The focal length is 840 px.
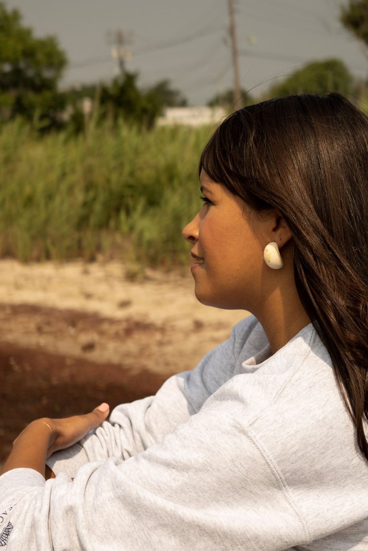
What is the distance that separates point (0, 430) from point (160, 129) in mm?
4962

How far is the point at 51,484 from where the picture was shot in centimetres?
116

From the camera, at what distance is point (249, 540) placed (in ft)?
3.28

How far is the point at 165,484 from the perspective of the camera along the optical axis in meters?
1.02

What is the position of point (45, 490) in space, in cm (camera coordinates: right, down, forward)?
(-20, 30, 115)

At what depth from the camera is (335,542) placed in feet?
3.50

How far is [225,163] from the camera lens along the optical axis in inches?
48.6

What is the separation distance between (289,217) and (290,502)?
375 mm

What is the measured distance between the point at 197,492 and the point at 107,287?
4784mm

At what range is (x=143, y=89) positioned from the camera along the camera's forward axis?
12.6 m

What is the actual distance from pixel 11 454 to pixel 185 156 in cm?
587

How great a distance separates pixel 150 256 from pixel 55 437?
4.54 metres

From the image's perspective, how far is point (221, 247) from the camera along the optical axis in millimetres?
1251

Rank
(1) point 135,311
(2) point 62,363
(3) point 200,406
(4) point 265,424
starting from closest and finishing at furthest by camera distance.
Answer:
(4) point 265,424
(3) point 200,406
(2) point 62,363
(1) point 135,311

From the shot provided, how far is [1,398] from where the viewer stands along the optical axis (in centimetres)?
377

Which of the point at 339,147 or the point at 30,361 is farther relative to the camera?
the point at 30,361

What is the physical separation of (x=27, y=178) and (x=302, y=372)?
20.7 ft

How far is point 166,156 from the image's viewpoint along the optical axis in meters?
7.15

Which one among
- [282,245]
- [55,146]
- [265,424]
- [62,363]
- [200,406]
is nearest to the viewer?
[265,424]

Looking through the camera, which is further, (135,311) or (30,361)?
(135,311)

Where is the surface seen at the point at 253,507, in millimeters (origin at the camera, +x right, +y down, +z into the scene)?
(86, 286, 1011)

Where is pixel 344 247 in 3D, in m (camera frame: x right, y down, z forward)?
(0.21, -0.04, 1.13)

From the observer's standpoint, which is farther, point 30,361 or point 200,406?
point 30,361
